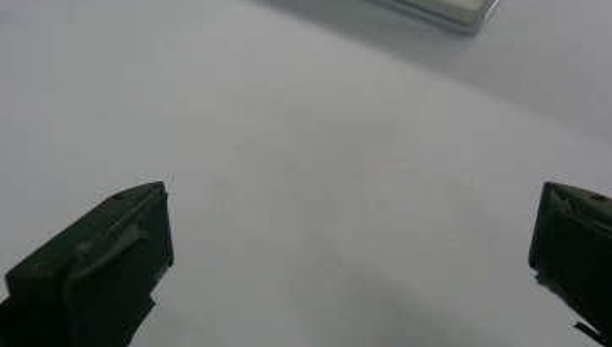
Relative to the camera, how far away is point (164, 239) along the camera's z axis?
8.4 centimetres

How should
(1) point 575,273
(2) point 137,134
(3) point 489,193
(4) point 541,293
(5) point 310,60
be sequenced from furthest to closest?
(5) point 310,60, (2) point 137,134, (3) point 489,193, (4) point 541,293, (1) point 575,273

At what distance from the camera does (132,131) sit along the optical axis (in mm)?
183

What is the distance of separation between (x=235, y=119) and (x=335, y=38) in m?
0.083

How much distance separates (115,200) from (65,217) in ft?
0.332

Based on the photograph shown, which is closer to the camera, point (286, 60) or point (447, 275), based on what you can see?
point (447, 275)

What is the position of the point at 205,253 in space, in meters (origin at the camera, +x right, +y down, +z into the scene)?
(-0.040, 0.032, 0.148)

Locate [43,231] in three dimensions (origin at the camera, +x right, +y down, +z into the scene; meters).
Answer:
(-0.109, 0.024, 0.155)

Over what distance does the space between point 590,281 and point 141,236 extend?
0.296ft

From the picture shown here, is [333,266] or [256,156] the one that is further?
[256,156]

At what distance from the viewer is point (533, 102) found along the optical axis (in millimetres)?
187

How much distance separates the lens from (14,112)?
19.2 centimetres

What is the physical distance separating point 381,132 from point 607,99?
0.406ft

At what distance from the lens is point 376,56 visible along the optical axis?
0.210 m

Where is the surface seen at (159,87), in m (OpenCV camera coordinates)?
(-0.079, -0.047, 0.200)

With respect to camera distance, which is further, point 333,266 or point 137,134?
point 137,134

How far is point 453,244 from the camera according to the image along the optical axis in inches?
5.76

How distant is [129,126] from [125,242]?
0.132 metres

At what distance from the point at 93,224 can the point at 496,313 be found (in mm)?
132

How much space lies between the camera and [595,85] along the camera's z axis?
0.192m

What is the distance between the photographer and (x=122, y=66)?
0.688ft

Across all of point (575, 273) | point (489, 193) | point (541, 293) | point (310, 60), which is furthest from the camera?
point (310, 60)

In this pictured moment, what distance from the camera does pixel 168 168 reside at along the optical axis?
171 millimetres
